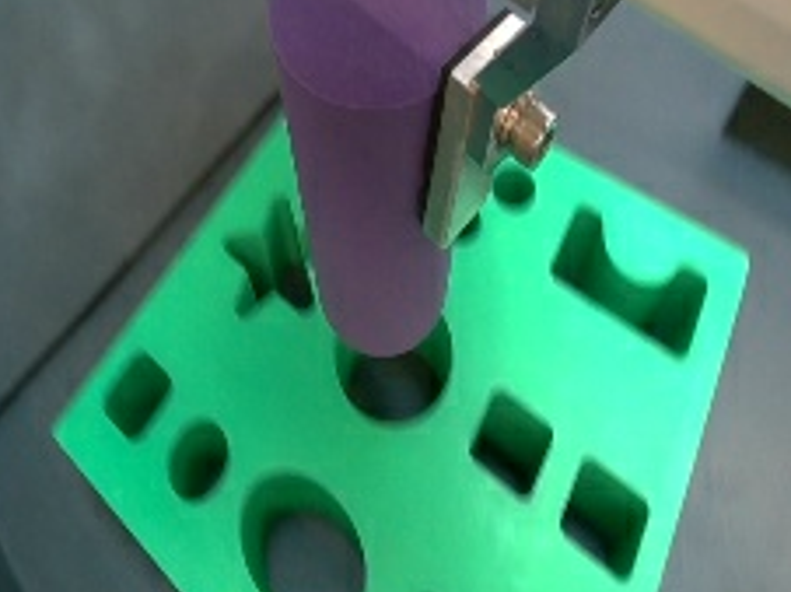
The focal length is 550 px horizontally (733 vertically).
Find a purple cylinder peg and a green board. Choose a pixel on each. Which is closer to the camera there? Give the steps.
Purple cylinder peg: at (365, 15), depth ≈ 12.1 cm
Green board: at (523, 506), depth ≈ 21.6 cm
Comparison: 12.1 < 21.6
Closer: purple cylinder peg
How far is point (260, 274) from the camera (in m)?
0.307
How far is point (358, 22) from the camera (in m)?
0.120
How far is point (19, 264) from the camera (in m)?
0.311
